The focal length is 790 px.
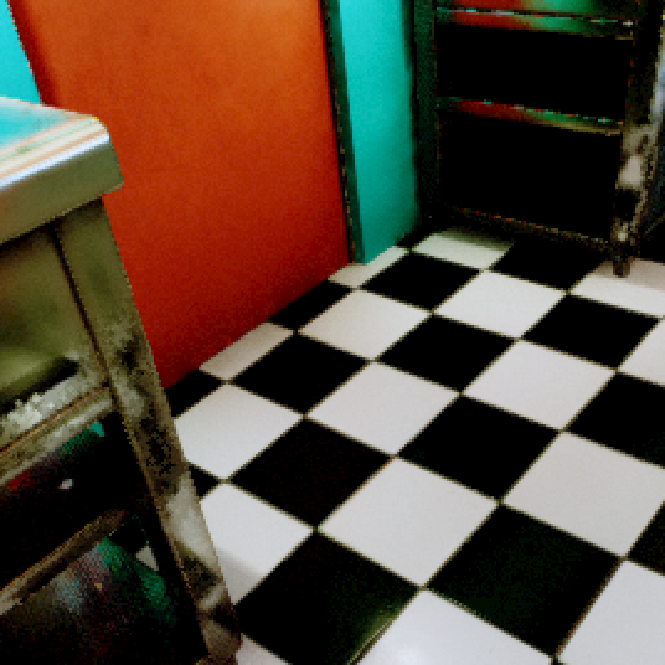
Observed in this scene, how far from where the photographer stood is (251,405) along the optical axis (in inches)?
95.8

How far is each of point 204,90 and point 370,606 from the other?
1518mm

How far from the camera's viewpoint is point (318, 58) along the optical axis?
2.72 metres

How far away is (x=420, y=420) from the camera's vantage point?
7.47 feet

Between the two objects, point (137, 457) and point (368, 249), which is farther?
point (368, 249)

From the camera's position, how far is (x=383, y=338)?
266 cm

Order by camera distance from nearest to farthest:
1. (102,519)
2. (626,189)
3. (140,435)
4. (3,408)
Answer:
(3,408), (140,435), (102,519), (626,189)

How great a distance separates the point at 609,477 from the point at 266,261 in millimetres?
1356

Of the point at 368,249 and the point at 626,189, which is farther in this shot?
the point at 368,249

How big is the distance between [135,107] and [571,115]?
1357 mm

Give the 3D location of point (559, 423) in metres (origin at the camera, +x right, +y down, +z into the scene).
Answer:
(0.64, 0.27, 2.20)

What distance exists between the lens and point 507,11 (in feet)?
8.72

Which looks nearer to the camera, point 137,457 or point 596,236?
point 137,457

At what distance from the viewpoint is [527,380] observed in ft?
7.80

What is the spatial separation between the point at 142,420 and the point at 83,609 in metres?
0.67

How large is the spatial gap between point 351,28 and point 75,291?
189 cm

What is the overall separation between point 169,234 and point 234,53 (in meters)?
0.55

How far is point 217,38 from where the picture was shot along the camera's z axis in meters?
2.39

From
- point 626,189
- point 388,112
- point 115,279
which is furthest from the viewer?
point 388,112

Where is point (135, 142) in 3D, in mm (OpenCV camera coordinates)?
(-527, -485, 2258)

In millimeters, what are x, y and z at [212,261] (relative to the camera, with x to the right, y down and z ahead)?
(-376, -199, 2579)

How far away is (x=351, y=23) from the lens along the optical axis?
271 cm

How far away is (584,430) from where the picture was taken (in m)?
2.16
